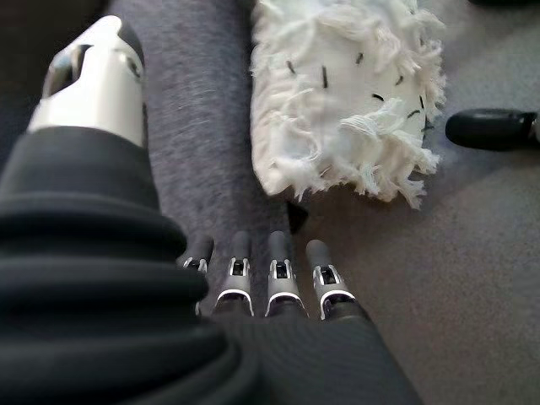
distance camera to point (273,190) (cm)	29.1
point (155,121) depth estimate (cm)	35.7
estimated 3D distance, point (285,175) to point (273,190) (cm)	2.1
